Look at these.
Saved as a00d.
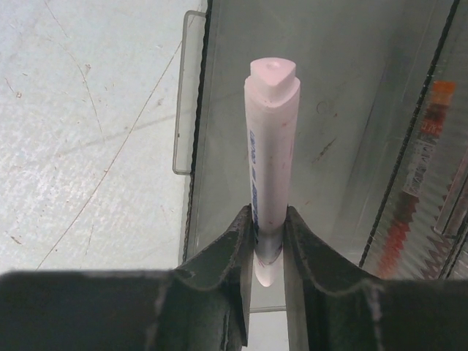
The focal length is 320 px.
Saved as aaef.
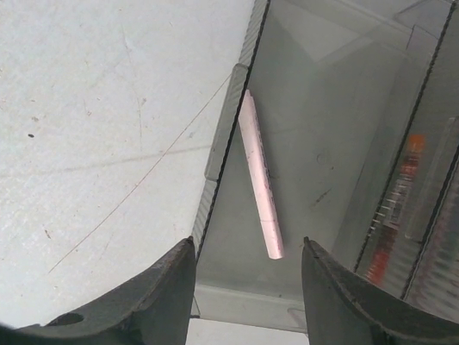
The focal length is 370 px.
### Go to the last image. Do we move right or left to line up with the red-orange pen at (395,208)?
right

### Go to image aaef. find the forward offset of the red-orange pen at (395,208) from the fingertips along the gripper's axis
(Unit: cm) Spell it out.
six centimetres

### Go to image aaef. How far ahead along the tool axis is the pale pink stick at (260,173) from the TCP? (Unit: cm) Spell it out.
ten centimetres

